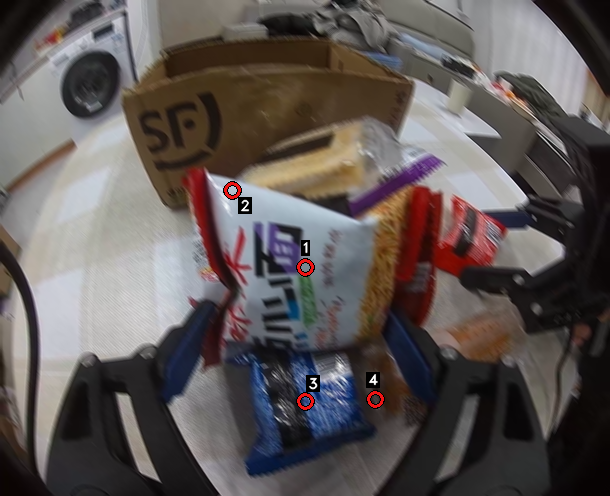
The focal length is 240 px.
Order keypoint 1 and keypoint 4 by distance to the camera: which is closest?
Keypoint 1, by the look of it.
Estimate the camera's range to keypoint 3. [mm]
84mm or so.
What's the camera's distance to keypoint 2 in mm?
Somewhere near 74mm.
